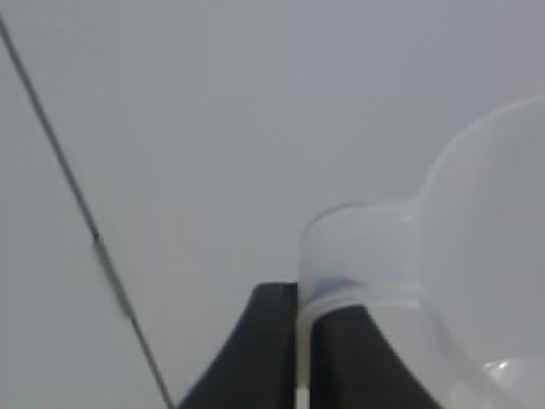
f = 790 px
* **depth of the point at (35,153) (inches):** 14.1
* **camera range to the point at (121,188) (inches):** 14.4
* **estimated 3D distance, the point at (125,174) to the point at (193,208) (inches):** 1.3
* **d(the point at (121,188), the point at (165,235)) (inches):** 1.2
* **real distance the point at (17,144) to the point at (35,153) (inches):** 0.3
* **the point at (17,144) camera depth (inches):** 14.0
